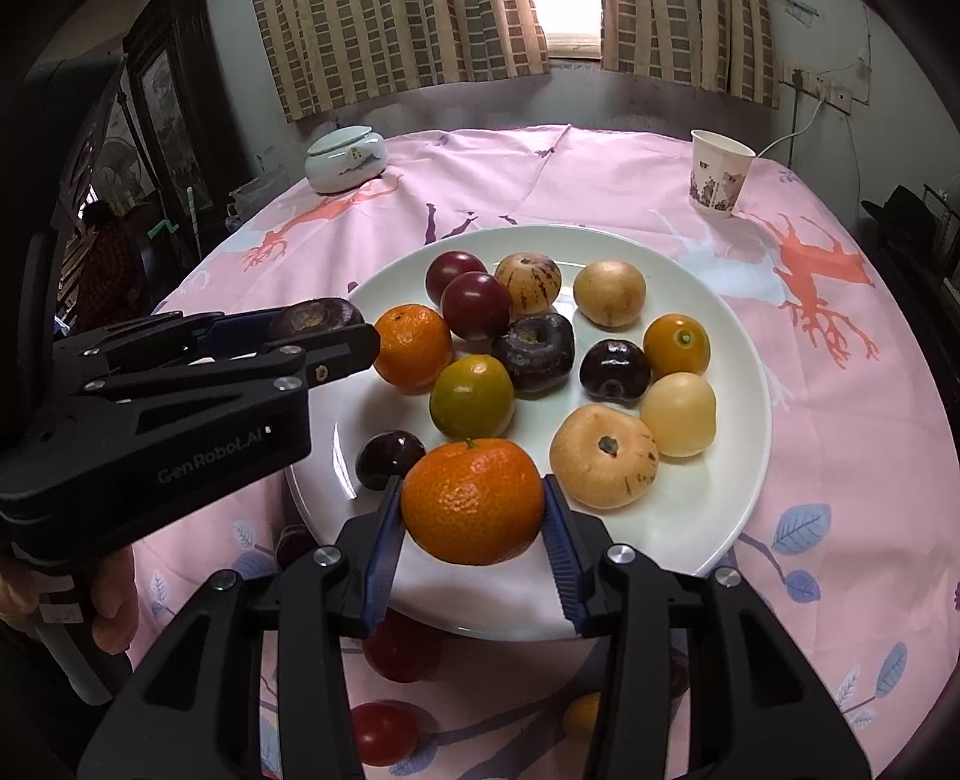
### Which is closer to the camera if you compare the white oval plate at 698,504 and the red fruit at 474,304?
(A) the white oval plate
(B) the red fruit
A

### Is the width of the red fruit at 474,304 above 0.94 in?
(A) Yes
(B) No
A

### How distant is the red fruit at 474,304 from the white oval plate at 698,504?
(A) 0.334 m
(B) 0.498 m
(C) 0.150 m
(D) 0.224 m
C

